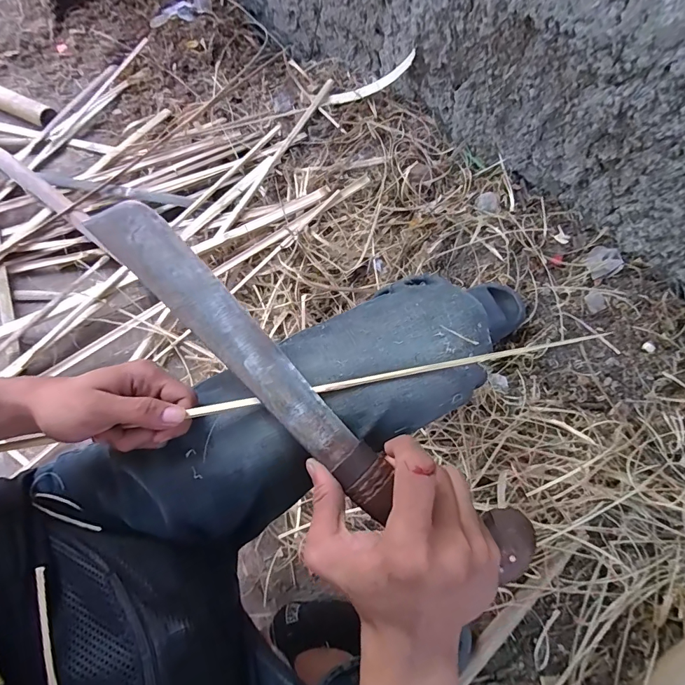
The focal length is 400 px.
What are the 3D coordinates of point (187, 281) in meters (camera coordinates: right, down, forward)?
(-0.118, -0.046, 0.304)

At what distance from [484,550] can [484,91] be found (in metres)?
0.964

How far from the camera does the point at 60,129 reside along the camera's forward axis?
3.737ft

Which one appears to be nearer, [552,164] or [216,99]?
[552,164]

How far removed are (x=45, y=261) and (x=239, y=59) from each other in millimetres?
814

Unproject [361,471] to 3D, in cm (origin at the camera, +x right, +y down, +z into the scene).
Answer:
(1.3, 8.8, 27.2)

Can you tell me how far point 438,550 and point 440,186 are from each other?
0.931 meters

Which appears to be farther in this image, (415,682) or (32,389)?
(32,389)

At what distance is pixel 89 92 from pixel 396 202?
101.4 centimetres

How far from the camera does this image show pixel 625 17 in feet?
2.070

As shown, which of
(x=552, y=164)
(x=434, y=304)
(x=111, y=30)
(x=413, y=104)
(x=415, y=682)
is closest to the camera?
(x=415, y=682)

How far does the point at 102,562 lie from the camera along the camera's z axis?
1.086 ft

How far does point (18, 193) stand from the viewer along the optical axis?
0.976 metres

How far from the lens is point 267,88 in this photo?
1149 millimetres

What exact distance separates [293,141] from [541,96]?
578 millimetres

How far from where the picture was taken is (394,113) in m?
1.019

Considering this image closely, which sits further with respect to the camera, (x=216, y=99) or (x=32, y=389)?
(x=216, y=99)

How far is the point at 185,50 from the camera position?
1.203 m

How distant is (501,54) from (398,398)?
0.857 metres

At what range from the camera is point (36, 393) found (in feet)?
1.015

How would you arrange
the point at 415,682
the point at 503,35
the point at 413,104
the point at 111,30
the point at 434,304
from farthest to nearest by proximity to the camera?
the point at 111,30, the point at 413,104, the point at 503,35, the point at 434,304, the point at 415,682

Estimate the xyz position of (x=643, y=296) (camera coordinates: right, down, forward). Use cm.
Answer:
(62.3, -9.5, 82.5)

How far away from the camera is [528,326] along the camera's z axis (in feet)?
2.786
